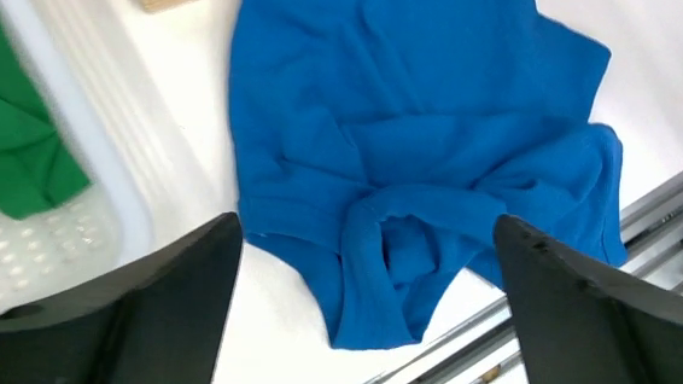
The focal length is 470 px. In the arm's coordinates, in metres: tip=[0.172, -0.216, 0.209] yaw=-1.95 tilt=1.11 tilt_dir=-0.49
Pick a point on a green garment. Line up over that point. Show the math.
Green garment: pixel (34, 173)
Going straight down, the gripper lands at: (314, 256)
Offset right in the picture ≈ -0.173 m
Offset up in the picture ≈ 0.045 m
Picture right, in the arm's axes = (cos(yaw), sin(yaw)) = (cos(-1.95), sin(-1.95)) = (-0.370, -0.929)
Picture up, in the arm's axes = (-sin(yaw), cos(yaw)) = (0.929, -0.370)
Move = offset right × picture right + offset up × picture up = -0.173 × (-0.370, -0.929) + 0.045 × (0.929, -0.370) = (0.106, 0.144) m
New position = tip + move = (0.172, -0.216) + (0.106, 0.144) = (0.278, -0.072) m
Length of the move = √(0.106² + 0.144²) = 0.179 m
Lined up before moving (within 0.02 m)? 0.179 ≥ 0.02, so no
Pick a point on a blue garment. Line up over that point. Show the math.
Blue garment: pixel (409, 106)
Going straight down, the gripper lands at: (314, 256)
Offset right in the picture ≈ 0.069 m
Offset up in the picture ≈ 0.116 m
Picture right, in the arm's axes = (cos(yaw), sin(yaw)) = (cos(-1.95), sin(-1.95)) = (-0.370, -0.929)
Picture up, in the arm's axes = (-sin(yaw), cos(yaw)) = (0.929, -0.370)
Move = offset right × picture right + offset up × picture up = 0.069 × (-0.370, -0.929) + 0.116 × (0.929, -0.370) = (0.082, -0.107) m
New position = tip + move = (0.172, -0.216) + (0.082, -0.107) = (0.254, -0.323) m
Length of the move = √(0.082² + (-0.107)²) = 0.135 m
Lined up before moving (within 0.02 m)? 0.135 ≥ 0.02, so no
